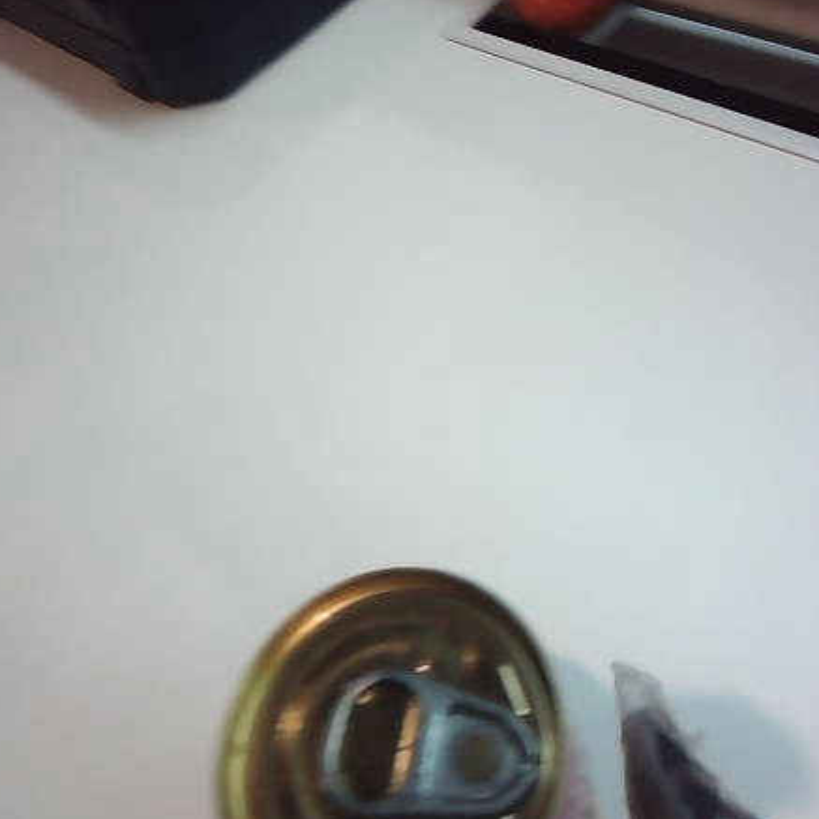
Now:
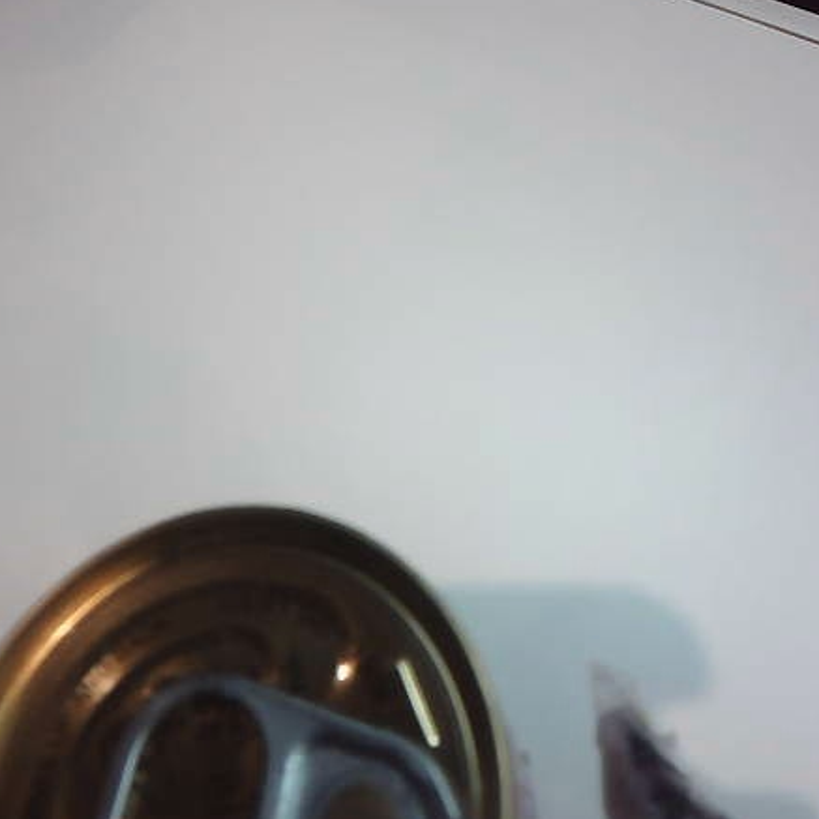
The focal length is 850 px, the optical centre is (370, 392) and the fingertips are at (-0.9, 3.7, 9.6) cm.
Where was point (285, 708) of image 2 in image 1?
[433, 689]
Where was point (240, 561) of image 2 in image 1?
[410, 599]
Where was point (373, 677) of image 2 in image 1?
[485, 674]
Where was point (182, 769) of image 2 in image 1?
[372, 724]
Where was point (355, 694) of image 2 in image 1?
[474, 683]
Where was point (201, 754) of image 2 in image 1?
[383, 715]
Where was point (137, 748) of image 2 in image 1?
[345, 710]
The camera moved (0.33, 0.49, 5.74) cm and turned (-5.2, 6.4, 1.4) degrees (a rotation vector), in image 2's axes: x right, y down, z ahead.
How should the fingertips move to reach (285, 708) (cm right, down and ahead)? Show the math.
Same point in image 1: (433, 689)
Lens distortion: small
With the camera's turn undone = (433, 689) rotated by (5.2, -6.4, -1.4) degrees = (344, 604)
Shift in y = 604 - 708 = -104 px
Pixels from centre = 604 - 392 = 212 px
Depth = (focal length * move down - pixels from centre * move ahead) / shift = (850 * 0.49 - 212 * 5.74) / (-104) = (416.5 - 1216.88) / (-104) = -800.38 / (-104) = 7.7 cm
Right of the camera = (x - centre x) * depth / focal length = (285 - 370) * 7.7 / 850 = -0.8 cm
Down from the camera = (y - centre y) * depth / focal length = (708 - 392) * 7.7 / 850 = 2.9 cm
Offset = (right, down, depth) - fingertips = (-0.8, 2.9, 7.7) - (-0.9, 3.7, 9.6) = (0.1, -0.8, -1.9) cm
Is that point where the fingertips would close? maybe
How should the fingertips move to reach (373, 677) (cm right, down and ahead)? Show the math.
Same point in image 1: (485, 674)
Lens distortion: small
With the camera's turn undone = (485, 674) rotated by (5.2, -6.4, -1.4) degrees = (393, 587)
Shift in y = 587 - 677 = -90 px
Pixels from centre = 587 - 392 = 195 px
Depth = (focal length * move down - pixels from centre * move ahead) / shift = (850 * 0.49 - 195 * 5.74) / (-90) = (416.5 - 1119.3) / (-90) = -702.8 / (-90) = 7.8 cm
Right of the camera = (x - centre x) * depth / focal length = (373 - 370) * 7.8 / 850 = 0.0 cm
Down from the camera = (y - centre y) * depth / focal length = (677 - 392) * 7.8 / 850 = 2.6 cm
Offset = (right, down, depth) - fingertips = (0.0, 2.6, 7.8) - (-0.9, 3.7, 9.6) = (0.9, -1.1, -1.8) cm
Is that point where the fingertips would close? no
